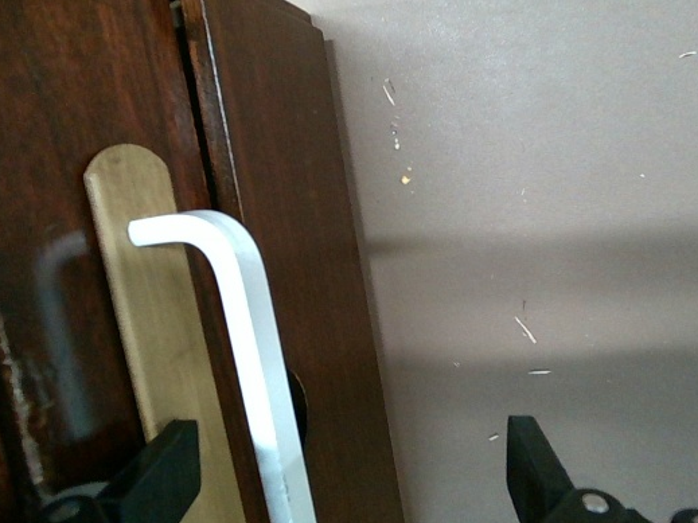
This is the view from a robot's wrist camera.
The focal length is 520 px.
jaw alignment to the white handle (centimetres) ... left 3.4, up 6.5
